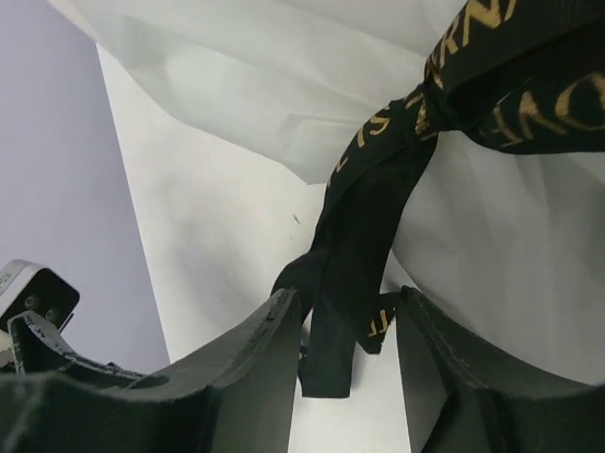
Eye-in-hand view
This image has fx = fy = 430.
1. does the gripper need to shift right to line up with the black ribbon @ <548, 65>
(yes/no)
Yes.
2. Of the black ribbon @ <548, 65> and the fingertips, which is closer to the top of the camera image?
The black ribbon @ <548, 65>.
